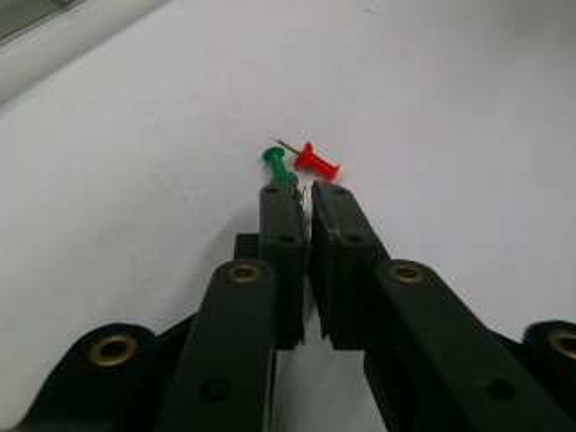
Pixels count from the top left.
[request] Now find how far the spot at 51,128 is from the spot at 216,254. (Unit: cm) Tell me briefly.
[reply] 6.6cm or so.
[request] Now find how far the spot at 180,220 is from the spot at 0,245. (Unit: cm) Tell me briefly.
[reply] 4.6cm or so.
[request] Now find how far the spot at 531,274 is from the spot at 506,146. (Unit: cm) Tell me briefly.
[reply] 5.1cm or so.
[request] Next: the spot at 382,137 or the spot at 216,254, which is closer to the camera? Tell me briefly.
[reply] The spot at 216,254, it seems.
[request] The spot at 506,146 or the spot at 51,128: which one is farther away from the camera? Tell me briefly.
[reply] My answer is the spot at 506,146.
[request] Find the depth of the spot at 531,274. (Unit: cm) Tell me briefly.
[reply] 12.5cm from the camera.
